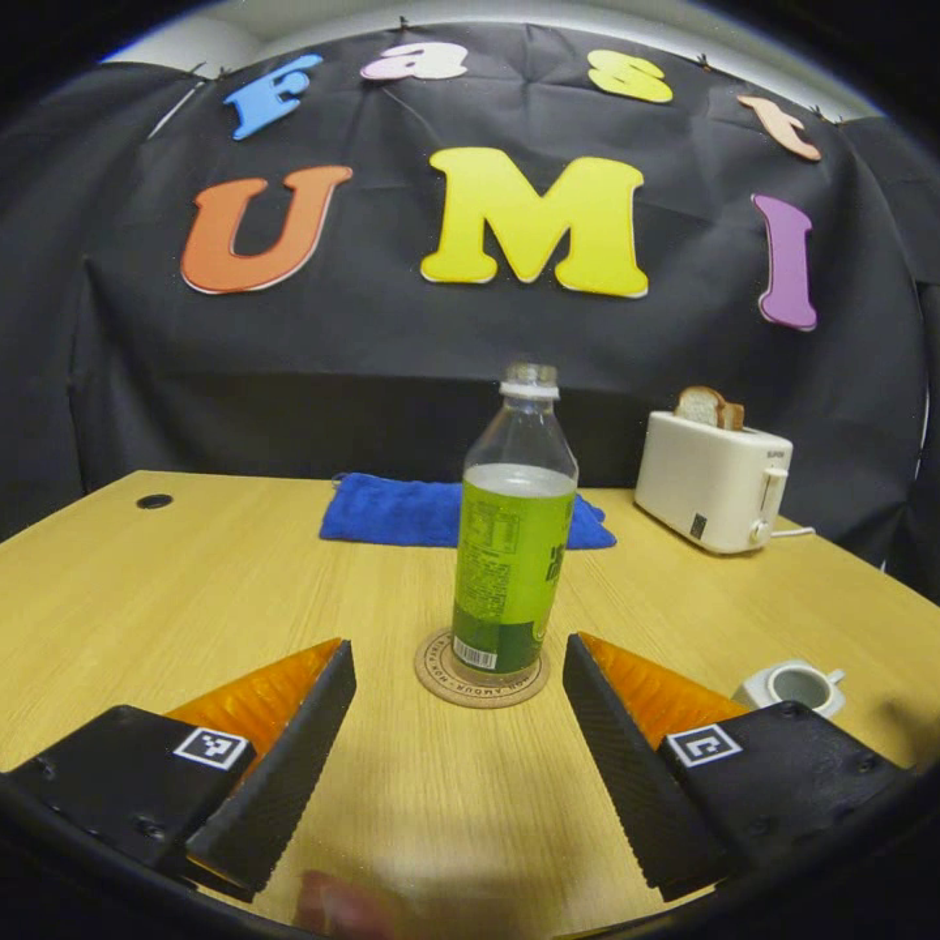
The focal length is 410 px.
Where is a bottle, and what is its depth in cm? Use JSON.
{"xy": [517, 465], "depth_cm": 18.6}
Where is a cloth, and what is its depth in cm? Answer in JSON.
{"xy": [384, 511], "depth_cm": 47.4}
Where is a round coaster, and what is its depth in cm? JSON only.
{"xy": [448, 683], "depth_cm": 21.9}
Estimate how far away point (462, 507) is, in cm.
20.3
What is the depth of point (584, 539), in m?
0.439
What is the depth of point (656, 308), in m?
0.511
